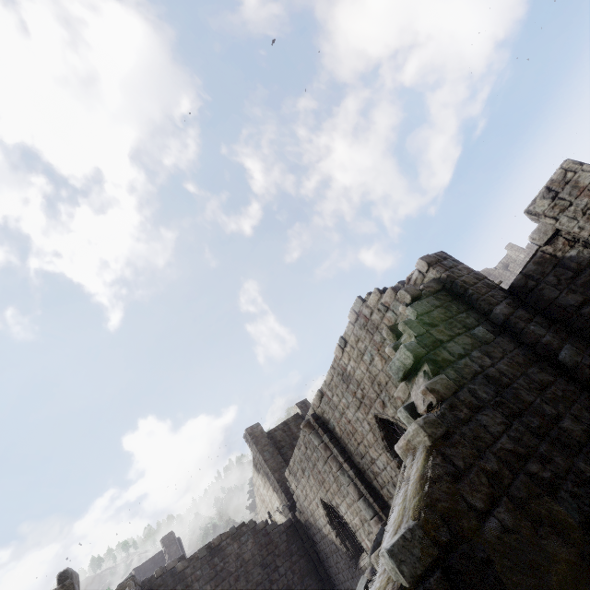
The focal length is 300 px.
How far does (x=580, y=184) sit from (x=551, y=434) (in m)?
5.26

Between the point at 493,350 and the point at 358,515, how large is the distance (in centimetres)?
1193

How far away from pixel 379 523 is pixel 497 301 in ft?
33.5

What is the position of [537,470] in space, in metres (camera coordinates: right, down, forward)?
(3.48, 2.52, 4.23)

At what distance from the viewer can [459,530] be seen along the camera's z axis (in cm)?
342

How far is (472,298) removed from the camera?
7.29 m

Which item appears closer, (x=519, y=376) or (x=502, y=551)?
(x=502, y=551)

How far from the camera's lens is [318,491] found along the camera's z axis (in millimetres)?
16188

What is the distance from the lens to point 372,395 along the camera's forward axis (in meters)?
11.2

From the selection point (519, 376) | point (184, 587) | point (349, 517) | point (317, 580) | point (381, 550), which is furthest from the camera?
point (317, 580)

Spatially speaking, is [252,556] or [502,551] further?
[252,556]

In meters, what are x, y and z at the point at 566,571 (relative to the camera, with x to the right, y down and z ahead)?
(3.01, 3.07, 3.28)

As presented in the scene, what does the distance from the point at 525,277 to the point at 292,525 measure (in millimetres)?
20580

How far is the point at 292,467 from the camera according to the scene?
712 inches

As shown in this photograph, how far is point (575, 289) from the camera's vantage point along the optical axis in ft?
22.1

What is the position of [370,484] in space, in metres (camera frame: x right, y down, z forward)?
(3.19, 8.04, 12.52)

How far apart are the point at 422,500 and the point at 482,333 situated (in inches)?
163

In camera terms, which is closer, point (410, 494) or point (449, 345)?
point (410, 494)

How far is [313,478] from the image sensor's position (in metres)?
16.3

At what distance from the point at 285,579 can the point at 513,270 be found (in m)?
67.4

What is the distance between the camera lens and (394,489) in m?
11.4

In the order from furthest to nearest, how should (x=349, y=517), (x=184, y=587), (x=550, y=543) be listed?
(x=184, y=587) > (x=349, y=517) > (x=550, y=543)

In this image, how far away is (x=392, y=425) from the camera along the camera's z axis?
11469mm
